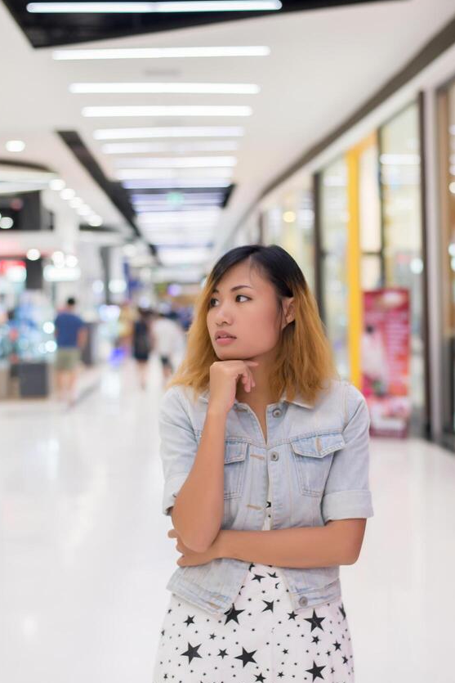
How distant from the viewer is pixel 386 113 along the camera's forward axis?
10549 millimetres

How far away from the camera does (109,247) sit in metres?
33.2

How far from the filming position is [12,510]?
613 centimetres

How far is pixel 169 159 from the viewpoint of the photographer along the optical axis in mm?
14809

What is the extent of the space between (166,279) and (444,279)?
5926cm

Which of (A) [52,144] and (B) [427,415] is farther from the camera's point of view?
(A) [52,144]

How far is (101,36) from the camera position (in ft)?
26.0

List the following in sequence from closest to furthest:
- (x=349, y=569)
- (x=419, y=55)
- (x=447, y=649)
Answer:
(x=447, y=649) < (x=349, y=569) < (x=419, y=55)

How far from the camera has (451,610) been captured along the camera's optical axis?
381cm

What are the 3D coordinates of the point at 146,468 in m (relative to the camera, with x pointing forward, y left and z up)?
(7.68, 0.70, -1.09)

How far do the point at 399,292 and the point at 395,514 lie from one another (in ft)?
13.1

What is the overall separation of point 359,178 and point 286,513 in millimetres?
12015

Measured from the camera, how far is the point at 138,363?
16108 millimetres

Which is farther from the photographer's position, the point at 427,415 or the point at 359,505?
the point at 427,415

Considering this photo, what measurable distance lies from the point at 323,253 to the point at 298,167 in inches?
62.2

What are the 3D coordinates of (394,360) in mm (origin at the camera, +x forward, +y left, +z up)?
(9315, -1754, -198)

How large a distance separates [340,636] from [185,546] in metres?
0.34

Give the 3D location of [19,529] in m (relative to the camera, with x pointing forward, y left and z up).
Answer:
(5.56, 1.30, -1.17)

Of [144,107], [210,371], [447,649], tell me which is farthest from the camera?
[144,107]

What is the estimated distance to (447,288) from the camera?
8.87m

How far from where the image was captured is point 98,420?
447 inches

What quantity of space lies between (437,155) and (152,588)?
20.2 ft

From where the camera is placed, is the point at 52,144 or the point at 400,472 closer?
the point at 400,472
